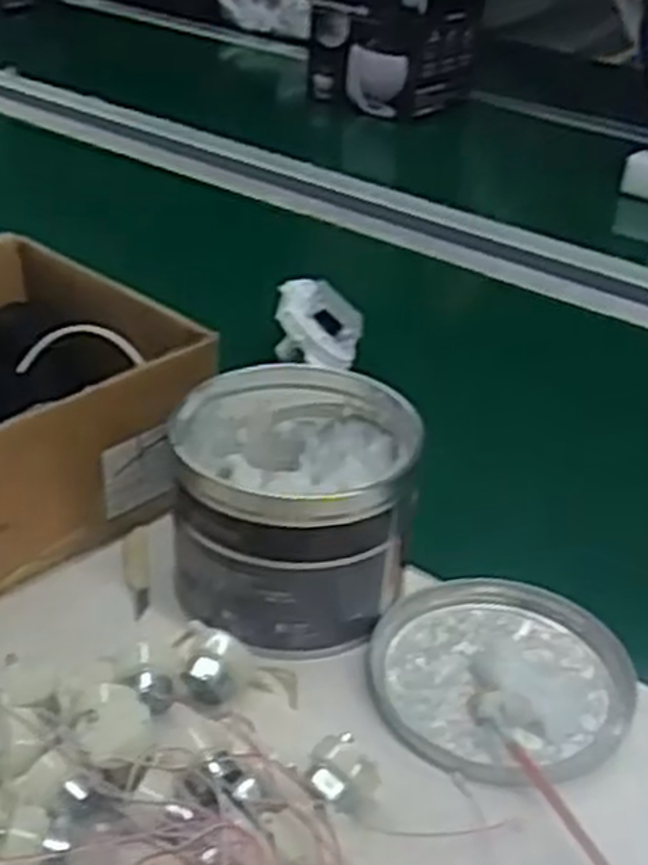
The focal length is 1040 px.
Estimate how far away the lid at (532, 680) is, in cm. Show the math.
Endpoints: (367, 682), (636, 682)
Physical size ≈ 13.5 cm
Size in the image = 636 - 367 = 269 px
Distance = focal length × physical size / size in the image = 1040 × 13.5 / 269 = 52.2 cm
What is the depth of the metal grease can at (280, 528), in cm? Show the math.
Endpoints: (291, 362), (291, 658)
Physical size ≈ 15.5 cm
Size in the image = 658 - 362 = 296 px
Distance = focal length × physical size / size in the image = 1040 × 15.5 / 296 = 54.5 cm
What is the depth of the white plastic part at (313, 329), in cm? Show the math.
Endpoints: (319, 279), (319, 366)
Physical size ≈ 6.4 cm
Size in the image = 366 - 279 = 87 px
Distance = focal length × physical size / size in the image = 1040 × 6.4 / 87 = 76.5 cm
